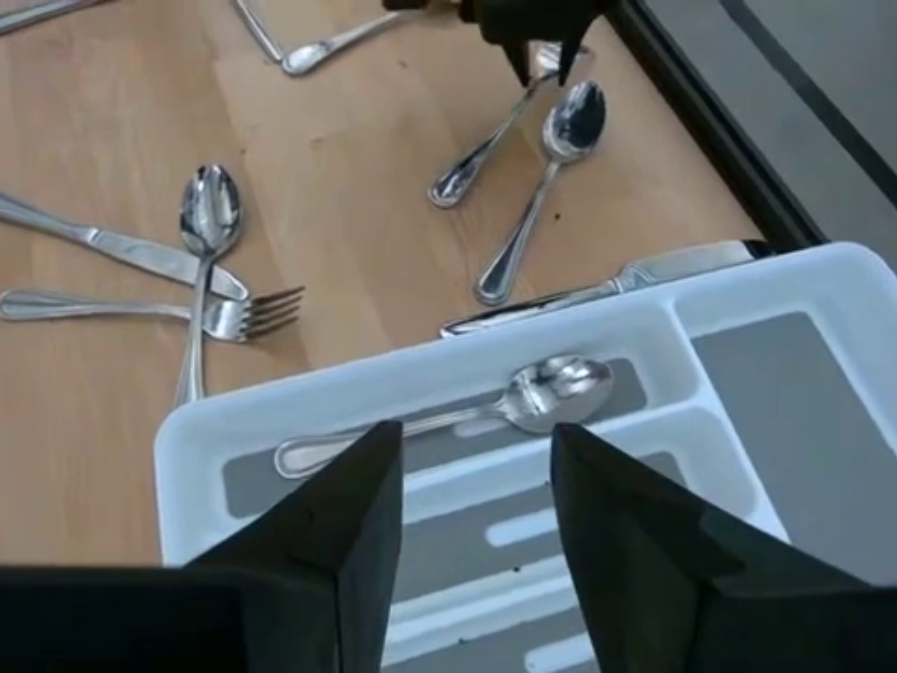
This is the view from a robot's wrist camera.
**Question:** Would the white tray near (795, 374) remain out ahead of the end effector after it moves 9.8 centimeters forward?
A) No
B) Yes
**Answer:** B

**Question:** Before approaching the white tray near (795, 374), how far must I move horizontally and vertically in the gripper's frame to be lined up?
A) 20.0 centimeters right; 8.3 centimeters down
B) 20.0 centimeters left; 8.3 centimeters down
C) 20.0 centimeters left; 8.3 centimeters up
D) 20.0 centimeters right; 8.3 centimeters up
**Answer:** A

